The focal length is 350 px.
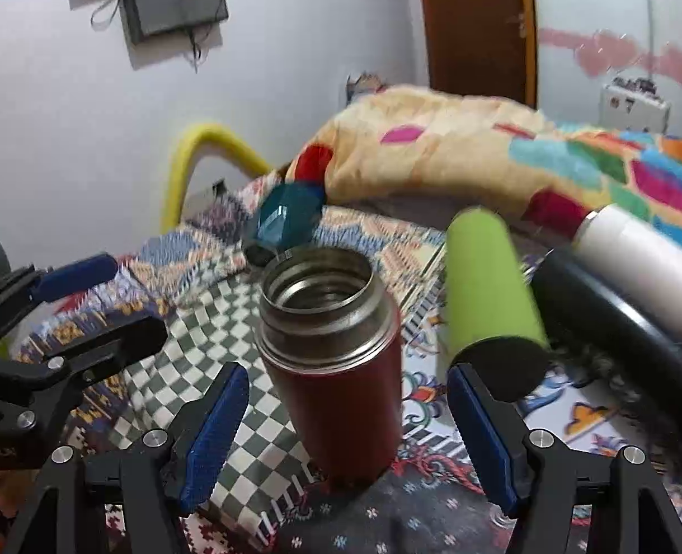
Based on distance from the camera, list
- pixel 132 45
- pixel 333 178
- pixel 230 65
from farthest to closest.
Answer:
pixel 230 65
pixel 132 45
pixel 333 178

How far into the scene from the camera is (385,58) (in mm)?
2073

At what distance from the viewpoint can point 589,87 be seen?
1.34m

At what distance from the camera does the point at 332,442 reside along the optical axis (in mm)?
147

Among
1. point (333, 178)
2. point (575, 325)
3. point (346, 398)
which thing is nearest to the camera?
point (346, 398)

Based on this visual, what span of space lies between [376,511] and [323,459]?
0.04m

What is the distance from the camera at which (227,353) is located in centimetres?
27.3

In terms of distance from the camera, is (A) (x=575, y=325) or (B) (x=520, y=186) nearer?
(A) (x=575, y=325)

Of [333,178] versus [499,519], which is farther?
[333,178]

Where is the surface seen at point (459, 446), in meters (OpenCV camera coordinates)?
(0.071, 0.102, 0.183)

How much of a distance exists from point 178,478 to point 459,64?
293.4 cm

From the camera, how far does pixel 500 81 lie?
2.12 metres

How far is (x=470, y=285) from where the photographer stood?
0.719 feet

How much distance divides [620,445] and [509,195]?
418 mm

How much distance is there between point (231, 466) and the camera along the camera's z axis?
18.9 cm

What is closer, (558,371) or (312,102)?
(558,371)

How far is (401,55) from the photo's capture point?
2.21 m

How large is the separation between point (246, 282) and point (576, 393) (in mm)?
318

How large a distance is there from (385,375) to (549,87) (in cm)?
214.3

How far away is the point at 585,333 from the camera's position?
19.0 cm

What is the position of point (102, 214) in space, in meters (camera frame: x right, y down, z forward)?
(-0.841, -0.224, 0.998)

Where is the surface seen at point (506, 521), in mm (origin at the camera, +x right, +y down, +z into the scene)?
(90, 133, 137)

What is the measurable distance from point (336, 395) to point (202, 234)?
571mm
